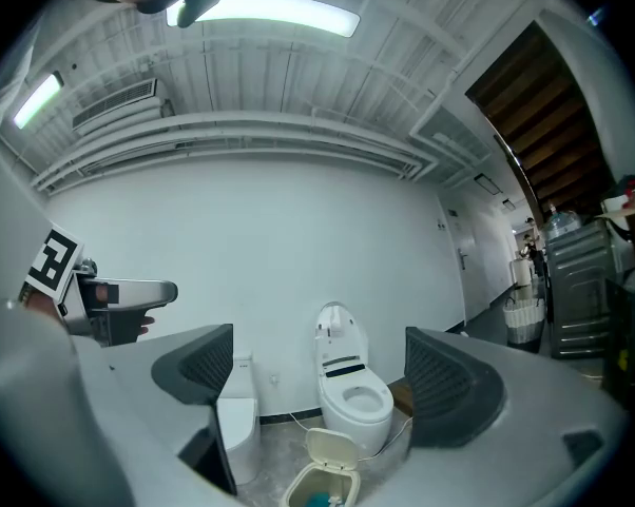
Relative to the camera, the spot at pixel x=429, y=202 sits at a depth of 207.1cm.
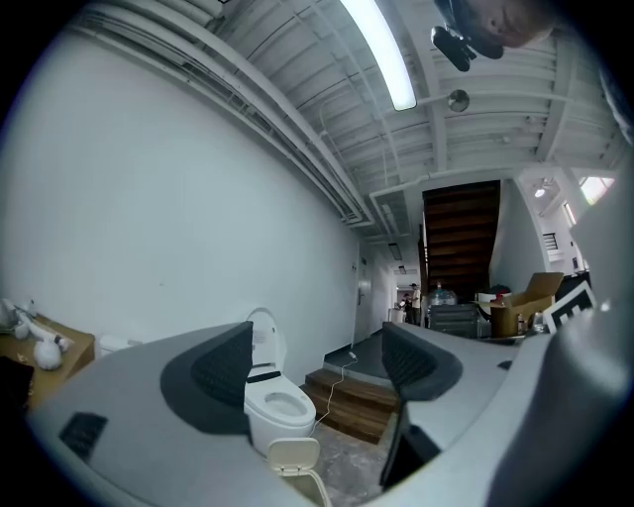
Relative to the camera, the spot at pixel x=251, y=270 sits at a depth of 112.6cm.
